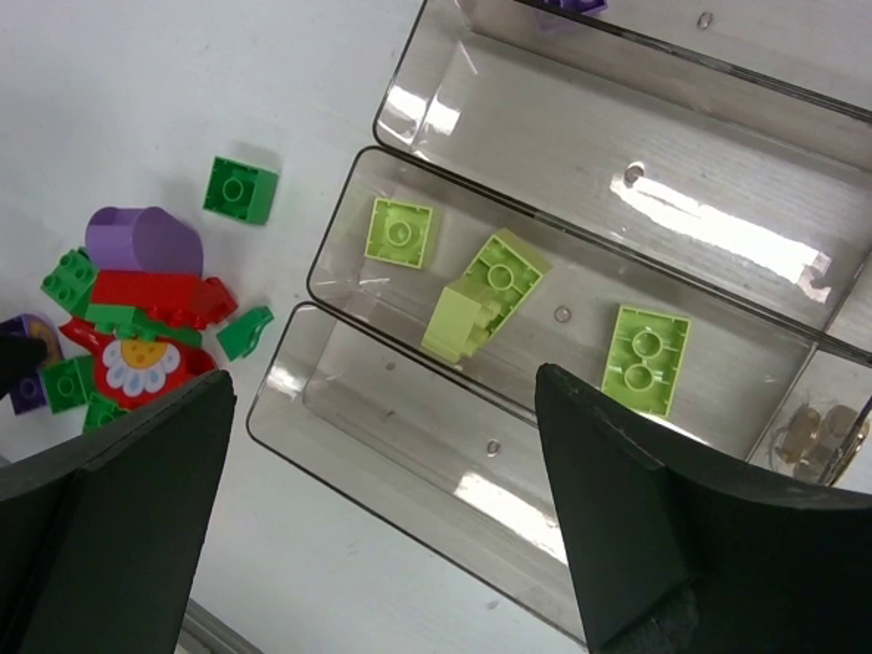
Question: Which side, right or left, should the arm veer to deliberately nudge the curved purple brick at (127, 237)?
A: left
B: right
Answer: A

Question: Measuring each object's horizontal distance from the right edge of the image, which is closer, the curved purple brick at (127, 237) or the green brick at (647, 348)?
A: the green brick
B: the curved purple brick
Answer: A

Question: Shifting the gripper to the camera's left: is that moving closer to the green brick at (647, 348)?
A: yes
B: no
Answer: B

